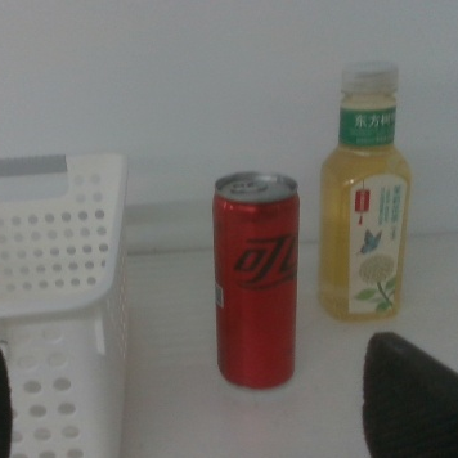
Operator: If the gripper drifted off the dustbin and ended up over the juice bottle near (364, 212), which way did it drift, left or right?
Robot: right
Operator: In a frame centered on the dustbin with image x pointing right, is the x coordinate of the juice bottle near (364, 212) positive or negative?
Robot: positive
